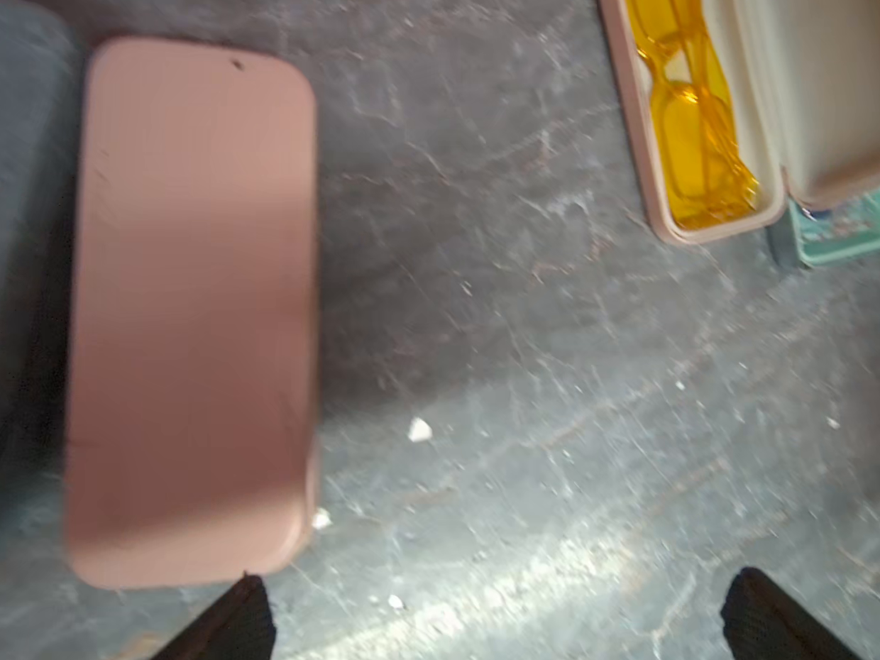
Where is the pink case at pixel (x=191, y=403) left-right relative to the gripper fingers, and how far?
A: 9.7 centimetres right
B: 9.7 centimetres left
B: 9.7 centimetres left
How far in the gripper's pointing direction does the pink case at pixel (x=191, y=403) lie beyond the fingertips?
A: 10.1 centimetres
B: 2.3 centimetres
C: 6.1 centimetres
D: 3.7 centimetres
C: 6.1 centimetres
